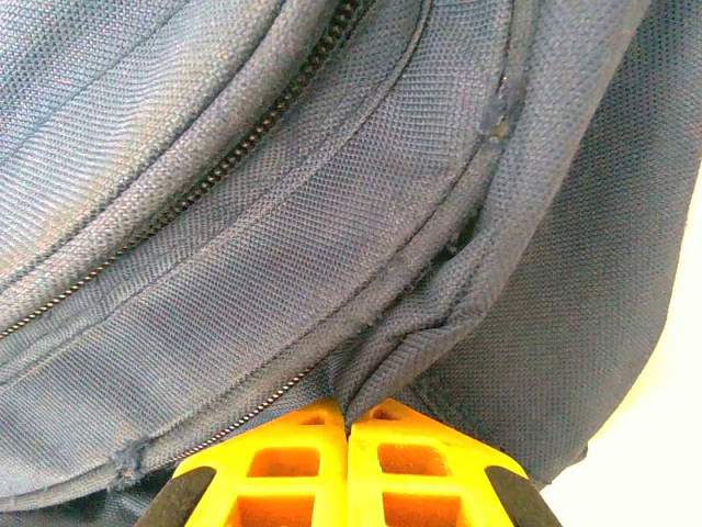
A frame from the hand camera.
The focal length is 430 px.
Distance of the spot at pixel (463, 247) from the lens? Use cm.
8.7cm
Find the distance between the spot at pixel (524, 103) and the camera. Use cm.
7.7cm
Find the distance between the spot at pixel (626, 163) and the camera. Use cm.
9.8cm
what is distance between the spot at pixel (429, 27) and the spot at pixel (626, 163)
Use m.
0.056m
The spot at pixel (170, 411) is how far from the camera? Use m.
0.099m
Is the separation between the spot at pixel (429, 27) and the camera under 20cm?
yes
